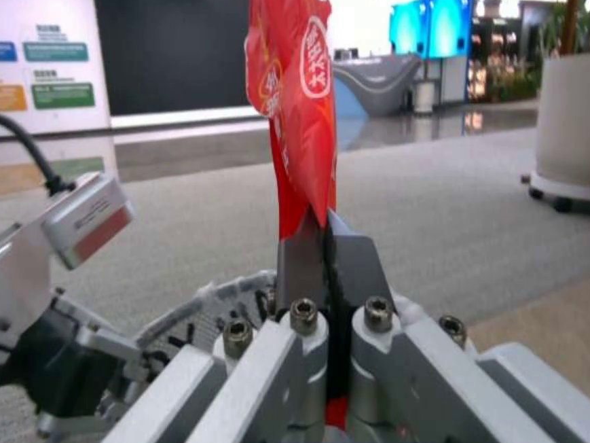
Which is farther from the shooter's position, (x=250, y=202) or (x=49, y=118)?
(x=49, y=118)

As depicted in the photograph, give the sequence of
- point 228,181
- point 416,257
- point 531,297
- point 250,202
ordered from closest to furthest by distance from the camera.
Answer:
point 531,297 → point 416,257 → point 250,202 → point 228,181

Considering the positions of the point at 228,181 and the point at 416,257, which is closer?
the point at 416,257

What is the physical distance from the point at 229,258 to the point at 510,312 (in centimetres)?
85.2

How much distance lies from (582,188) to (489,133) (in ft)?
6.881

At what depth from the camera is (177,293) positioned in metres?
0.983

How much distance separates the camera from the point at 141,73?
4.487 m

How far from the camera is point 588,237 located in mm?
1114

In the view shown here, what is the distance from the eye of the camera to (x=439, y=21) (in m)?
4.674

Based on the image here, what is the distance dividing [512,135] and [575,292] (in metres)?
2.776

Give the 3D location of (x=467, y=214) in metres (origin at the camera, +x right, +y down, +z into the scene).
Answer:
(0.733, -0.023, 1.385)

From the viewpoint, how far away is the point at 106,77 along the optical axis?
4379mm

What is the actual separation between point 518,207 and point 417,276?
0.782 meters

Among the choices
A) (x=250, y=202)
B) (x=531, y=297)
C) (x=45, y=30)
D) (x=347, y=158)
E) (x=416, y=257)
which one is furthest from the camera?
(x=45, y=30)

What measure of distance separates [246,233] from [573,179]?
4.478ft

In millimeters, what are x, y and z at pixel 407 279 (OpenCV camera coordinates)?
(329, 128, 957)

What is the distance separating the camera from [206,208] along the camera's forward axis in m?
1.638

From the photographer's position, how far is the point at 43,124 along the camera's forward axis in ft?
13.982

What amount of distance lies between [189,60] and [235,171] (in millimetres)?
2951

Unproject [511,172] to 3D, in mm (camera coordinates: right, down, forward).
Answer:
(1299, -222, 1953)

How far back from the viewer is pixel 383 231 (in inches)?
50.65

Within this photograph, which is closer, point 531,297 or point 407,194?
point 531,297

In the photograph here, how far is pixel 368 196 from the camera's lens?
1716mm
